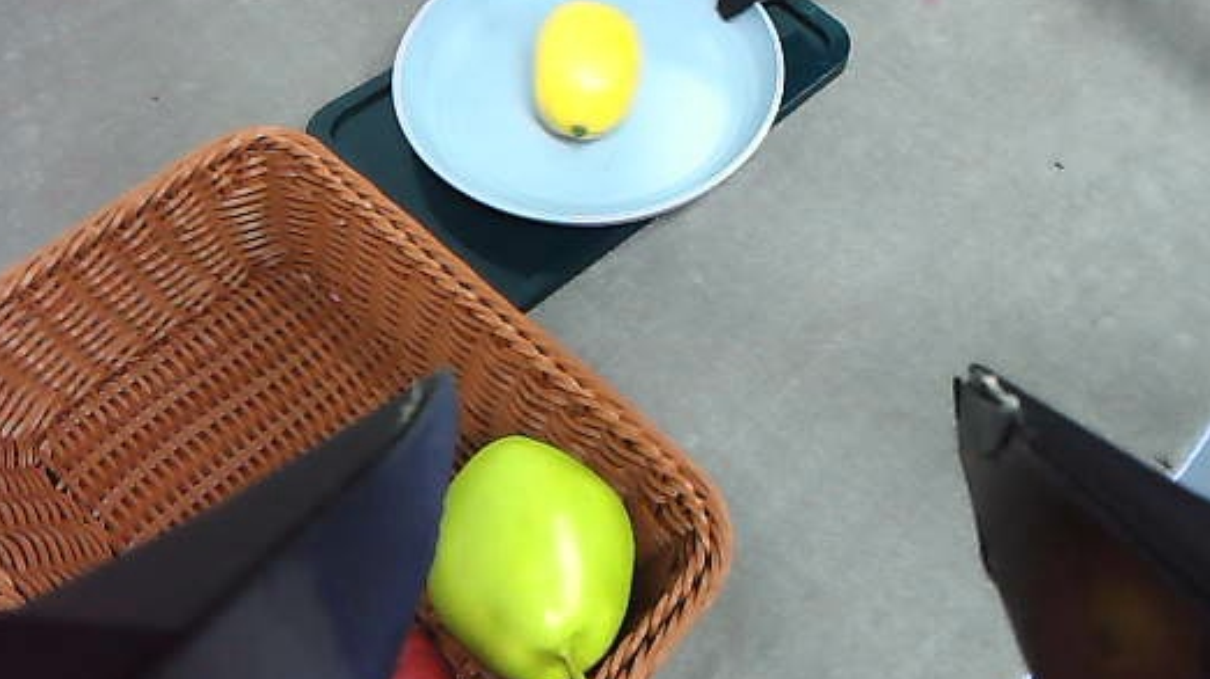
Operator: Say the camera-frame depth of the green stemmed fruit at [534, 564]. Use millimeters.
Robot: Around 344 millimeters
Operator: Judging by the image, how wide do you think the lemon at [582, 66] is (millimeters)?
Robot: Around 55 millimeters
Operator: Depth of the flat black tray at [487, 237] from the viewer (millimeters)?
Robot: Around 516 millimeters
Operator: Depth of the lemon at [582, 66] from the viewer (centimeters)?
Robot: Around 52.1 centimeters
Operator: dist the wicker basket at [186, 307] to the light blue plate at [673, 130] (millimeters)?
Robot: Around 245 millimeters
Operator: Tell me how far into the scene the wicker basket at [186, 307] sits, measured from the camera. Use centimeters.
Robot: Around 47.5 centimeters
